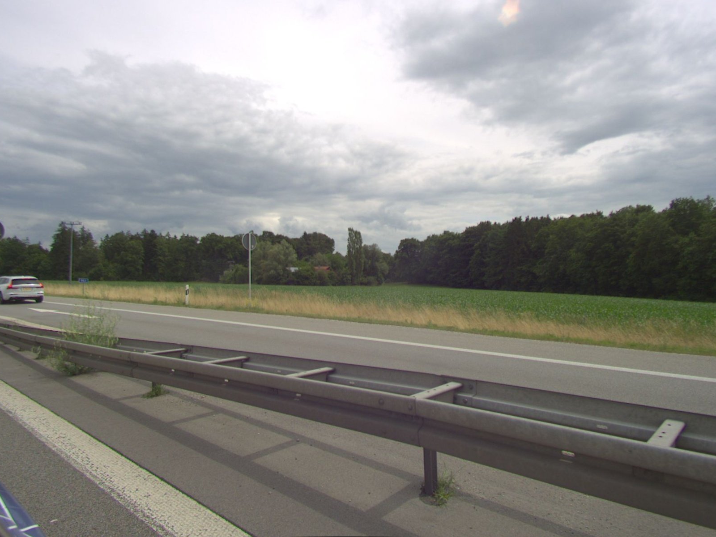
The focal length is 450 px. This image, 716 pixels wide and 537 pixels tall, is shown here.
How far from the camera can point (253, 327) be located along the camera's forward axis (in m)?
12.7

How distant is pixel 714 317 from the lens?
39.9 metres

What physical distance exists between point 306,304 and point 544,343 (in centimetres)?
2580

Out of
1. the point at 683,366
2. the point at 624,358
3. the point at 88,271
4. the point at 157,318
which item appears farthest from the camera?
the point at 88,271

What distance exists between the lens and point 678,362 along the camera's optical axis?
7919 millimetres

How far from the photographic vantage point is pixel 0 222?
41.4ft

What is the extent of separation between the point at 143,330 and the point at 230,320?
136 inches

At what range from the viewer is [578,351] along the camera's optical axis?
8.83 metres

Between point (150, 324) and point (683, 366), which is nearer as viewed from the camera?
point (683, 366)

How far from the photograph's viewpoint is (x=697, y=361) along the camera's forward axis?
7.98 meters

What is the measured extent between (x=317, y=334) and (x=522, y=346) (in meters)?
4.86

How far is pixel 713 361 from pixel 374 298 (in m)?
45.9

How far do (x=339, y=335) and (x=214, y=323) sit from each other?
5.14 m

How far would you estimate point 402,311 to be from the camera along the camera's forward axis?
100 feet

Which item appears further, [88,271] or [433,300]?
[433,300]

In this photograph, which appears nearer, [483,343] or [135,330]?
[483,343]

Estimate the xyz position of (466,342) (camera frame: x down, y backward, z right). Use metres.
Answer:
(1.62, -10.18, 2.45)

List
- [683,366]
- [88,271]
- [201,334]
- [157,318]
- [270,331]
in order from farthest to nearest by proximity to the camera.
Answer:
[88,271]
[157,318]
[270,331]
[201,334]
[683,366]

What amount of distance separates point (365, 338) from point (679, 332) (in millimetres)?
18735

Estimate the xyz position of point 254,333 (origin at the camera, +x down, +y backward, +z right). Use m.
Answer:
(1.63, -11.55, -2.70)

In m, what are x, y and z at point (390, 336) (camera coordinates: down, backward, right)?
(1.62, -10.96, 0.80)

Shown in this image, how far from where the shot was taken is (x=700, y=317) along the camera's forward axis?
130ft

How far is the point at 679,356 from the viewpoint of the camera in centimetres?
849
